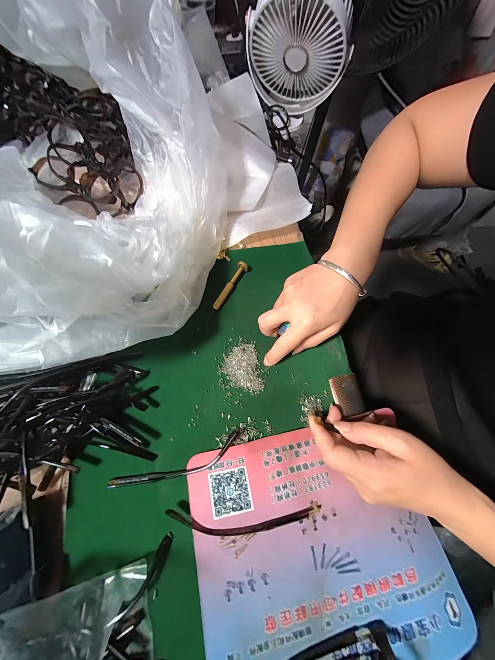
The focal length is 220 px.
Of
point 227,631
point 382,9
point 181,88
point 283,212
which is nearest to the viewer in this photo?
point 227,631

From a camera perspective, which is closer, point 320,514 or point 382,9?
point 320,514

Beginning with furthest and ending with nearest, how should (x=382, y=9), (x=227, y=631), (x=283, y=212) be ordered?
(x=382, y=9)
(x=283, y=212)
(x=227, y=631)

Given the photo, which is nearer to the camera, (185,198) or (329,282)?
(329,282)

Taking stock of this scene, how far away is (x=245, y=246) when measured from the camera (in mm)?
320

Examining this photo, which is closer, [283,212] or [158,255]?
[158,255]

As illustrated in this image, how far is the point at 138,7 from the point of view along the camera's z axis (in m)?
0.20

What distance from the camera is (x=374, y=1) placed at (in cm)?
52.8

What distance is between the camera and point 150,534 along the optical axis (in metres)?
0.21

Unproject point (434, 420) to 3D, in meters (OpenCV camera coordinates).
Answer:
(0.246, 0.119, 0.287)

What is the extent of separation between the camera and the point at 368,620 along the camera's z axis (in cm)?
18.9

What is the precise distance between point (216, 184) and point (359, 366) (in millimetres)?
355

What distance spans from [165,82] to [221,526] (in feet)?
1.48

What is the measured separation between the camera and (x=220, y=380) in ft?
0.83

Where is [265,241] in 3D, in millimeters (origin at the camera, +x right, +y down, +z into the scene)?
(27, -133, 326)

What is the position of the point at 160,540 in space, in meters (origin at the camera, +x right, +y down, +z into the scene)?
(-0.081, 0.197, 0.203)

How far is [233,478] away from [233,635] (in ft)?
0.38

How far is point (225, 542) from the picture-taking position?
0.20 metres

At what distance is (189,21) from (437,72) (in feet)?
4.18

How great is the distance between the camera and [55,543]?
19.9 centimetres

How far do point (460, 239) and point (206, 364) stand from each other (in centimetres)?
182.1

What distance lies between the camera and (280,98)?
16.26 inches

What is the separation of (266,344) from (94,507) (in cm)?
23.7
